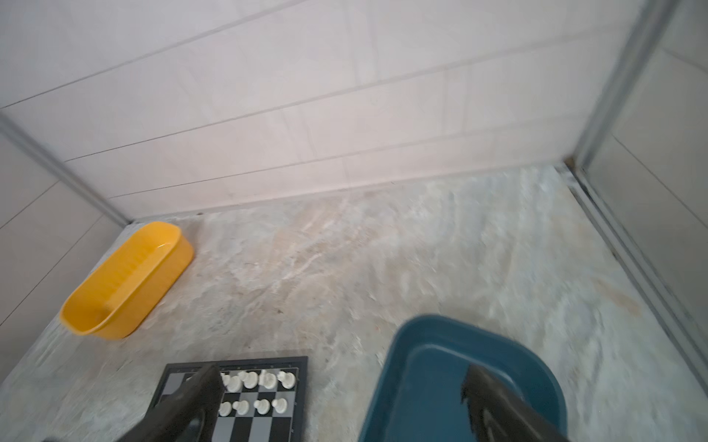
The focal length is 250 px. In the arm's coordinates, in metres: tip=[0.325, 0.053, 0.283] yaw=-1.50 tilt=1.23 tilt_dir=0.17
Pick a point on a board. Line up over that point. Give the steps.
Board: at (271, 427)
Where the gripper would land: below the image
Gap right in the image ≈ -0.159 m
Gap up in the image ≈ 0.022 m
Image right, in the arm's axes = (cos(yaw), sin(yaw)) = (cos(-1.50), sin(-1.50)) = (0.071, -0.997)
Image up, in the arm's axes = (-sin(yaw), cos(yaw)) = (0.997, 0.071)
Move = gap right · image right + gap up · image up = -0.159 · (0.071, -0.997) + 0.022 · (0.997, 0.071) = (0.011, 0.160) m
New position = tip + move = (0.325, 0.053) + (0.011, 0.160) = (0.336, 0.213) m
Length of the move = √(0.011² + 0.160²) = 0.160 m
Already lined up (within 0.02 m)? 0.160 ≥ 0.02, so no
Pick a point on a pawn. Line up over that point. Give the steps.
Pawn: at (286, 378)
Where the gripper would land: below the image
Gap right in the image ≈ -0.143 m
Gap up in the image ≈ 0.073 m
Image right, in the arm's axes = (cos(yaw), sin(yaw)) = (cos(-1.50), sin(-1.50)) = (0.071, -0.997)
Image up, in the arm's axes = (-sin(yaw), cos(yaw)) = (0.997, 0.071)
Move = gap right · image right + gap up · image up = -0.143 · (0.071, -0.997) + 0.073 · (0.997, 0.071) = (0.063, 0.148) m
New position = tip + move = (0.325, 0.053) + (0.063, 0.148) = (0.388, 0.201) m
Length of the move = √(0.063² + 0.148²) = 0.161 m
Already lined up (within 0.02 m)? 0.161 ≥ 0.02, so no
